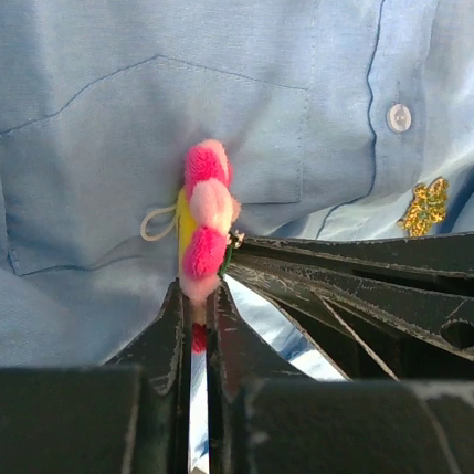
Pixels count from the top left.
Please say whether the white button at (399,117) lies to the right of the robot's hand. Return a boolean.

true

Lateral offset, tool tip to the dull gold emblem at (424,206)? A rough figure will do. Write numbers in words.

right thirteen centimetres

how far is the dull gold emblem at (424,206) in front of gripper along the direction its pointing
A rough figure will do. Write numbers in words.

nine centimetres

